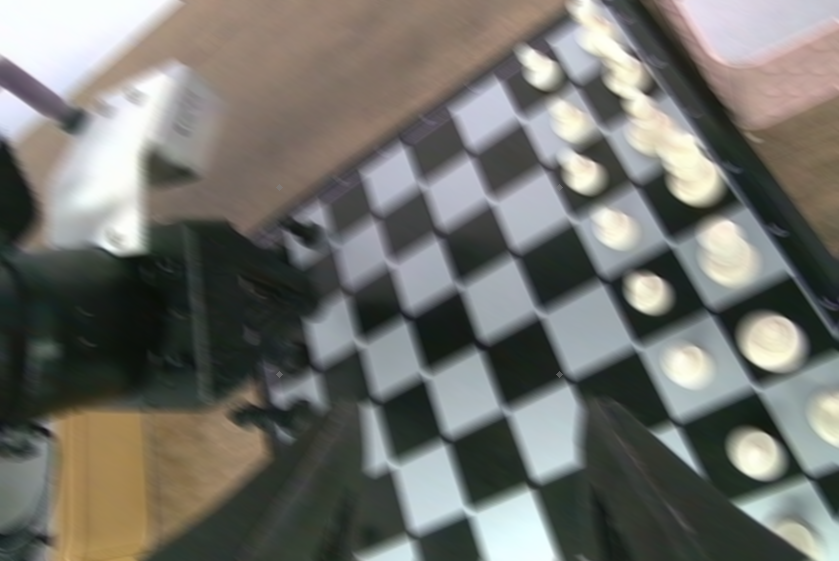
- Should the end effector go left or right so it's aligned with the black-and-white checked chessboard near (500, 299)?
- Right
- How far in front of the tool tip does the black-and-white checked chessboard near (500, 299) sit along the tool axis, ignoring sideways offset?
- 15.5 centimetres
